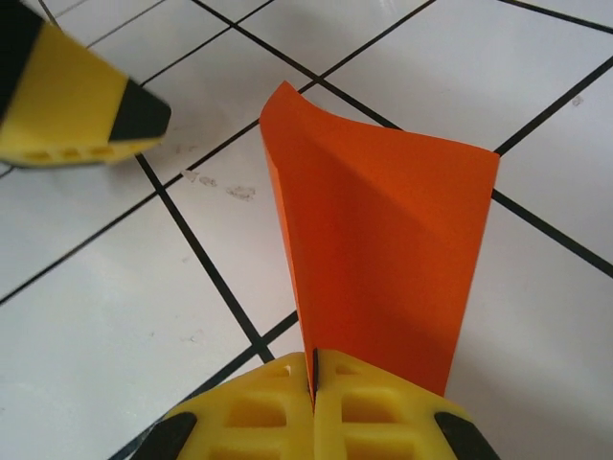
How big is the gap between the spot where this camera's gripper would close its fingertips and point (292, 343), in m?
0.036

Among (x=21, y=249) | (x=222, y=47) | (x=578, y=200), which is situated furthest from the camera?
(x=222, y=47)

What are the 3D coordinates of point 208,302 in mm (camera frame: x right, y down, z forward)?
(-38, 26, 146)

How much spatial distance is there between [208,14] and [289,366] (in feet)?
0.918

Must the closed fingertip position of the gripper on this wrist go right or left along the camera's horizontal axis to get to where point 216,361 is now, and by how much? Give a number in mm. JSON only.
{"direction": "left", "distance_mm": 33}

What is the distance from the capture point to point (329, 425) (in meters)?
0.061

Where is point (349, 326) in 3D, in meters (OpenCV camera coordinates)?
(0.014, 0.030, 0.125)

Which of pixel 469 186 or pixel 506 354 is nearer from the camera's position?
pixel 506 354

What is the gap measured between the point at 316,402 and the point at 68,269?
0.514 ft

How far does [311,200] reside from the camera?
149mm

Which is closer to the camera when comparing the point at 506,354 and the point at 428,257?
the point at 506,354

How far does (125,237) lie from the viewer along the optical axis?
17.6 cm

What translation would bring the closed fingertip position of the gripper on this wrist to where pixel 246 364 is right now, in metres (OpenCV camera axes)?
(-0.022, 0.010, 0.036)

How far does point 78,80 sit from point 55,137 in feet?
0.080

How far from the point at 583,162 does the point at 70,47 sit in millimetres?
199

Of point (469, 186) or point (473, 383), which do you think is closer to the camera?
point (473, 383)

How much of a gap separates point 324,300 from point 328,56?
146 millimetres

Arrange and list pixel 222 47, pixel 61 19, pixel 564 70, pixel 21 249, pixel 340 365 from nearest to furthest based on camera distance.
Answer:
pixel 340 365, pixel 564 70, pixel 21 249, pixel 222 47, pixel 61 19

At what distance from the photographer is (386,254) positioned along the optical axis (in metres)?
0.135

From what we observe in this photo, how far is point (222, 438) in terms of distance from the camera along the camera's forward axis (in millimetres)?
58

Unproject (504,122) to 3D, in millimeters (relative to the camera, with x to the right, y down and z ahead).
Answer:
(81, -46, 154)

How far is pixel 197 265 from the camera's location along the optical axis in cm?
15.7

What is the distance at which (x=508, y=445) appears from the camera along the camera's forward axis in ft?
0.324

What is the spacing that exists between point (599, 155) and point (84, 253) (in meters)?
0.218

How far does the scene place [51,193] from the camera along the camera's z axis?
21.0 centimetres

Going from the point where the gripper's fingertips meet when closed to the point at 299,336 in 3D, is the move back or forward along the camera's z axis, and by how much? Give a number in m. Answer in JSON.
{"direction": "forward", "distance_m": 0.036}

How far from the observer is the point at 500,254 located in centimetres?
12.6
